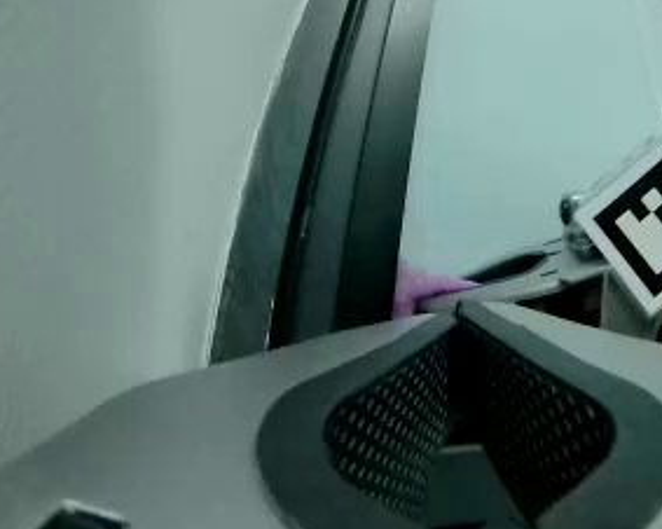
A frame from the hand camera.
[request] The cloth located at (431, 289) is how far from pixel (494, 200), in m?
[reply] 0.129
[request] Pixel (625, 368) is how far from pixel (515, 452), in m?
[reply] 0.040
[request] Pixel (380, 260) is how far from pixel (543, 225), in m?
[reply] 0.192
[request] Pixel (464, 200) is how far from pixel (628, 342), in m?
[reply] 0.240
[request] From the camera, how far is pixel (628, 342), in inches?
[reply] 2.9
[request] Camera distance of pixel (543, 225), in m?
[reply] 0.295
